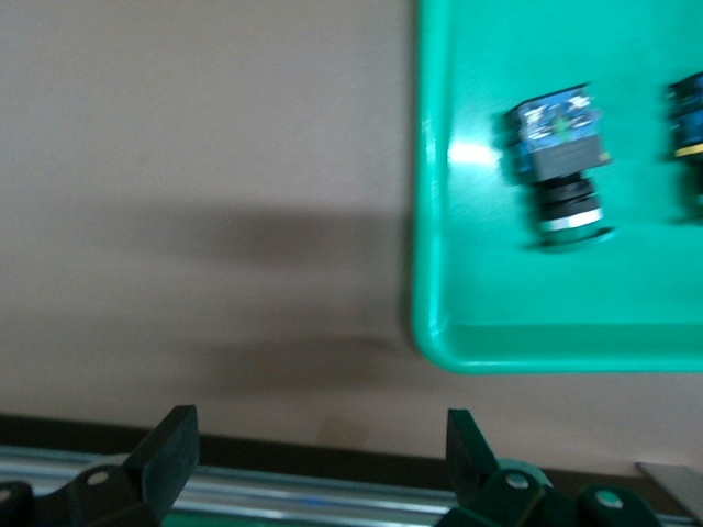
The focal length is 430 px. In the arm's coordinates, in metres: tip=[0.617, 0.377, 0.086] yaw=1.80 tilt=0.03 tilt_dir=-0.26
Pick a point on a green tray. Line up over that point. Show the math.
Green tray: pixel (503, 306)
Going straight down, the gripper lands at: (336, 344)
Error right in the image ≈ 0.098 m
Error up in the image ≈ 0.021 m
Image right, in the arm's axes = (cos(yaw), sin(yaw)) = (cos(1.80), sin(1.80)) = (-0.227, 0.974)
Image up, in the arm's axes = (-sin(yaw), cos(yaw)) = (-0.974, -0.227)
Move = error right × image right + error up × image up = 0.098 × (-0.227, 0.974) + 0.021 × (-0.974, -0.227) = (-0.043, 0.091) m
Goal = tip + move = (0.617, 0.377) + (-0.043, 0.091) = (0.574, 0.468) m
Distance to move = √((-0.043)² + 0.091²) = 0.101 m
Already lined up (within 0.02 m)? 0.101 ≥ 0.02, so no
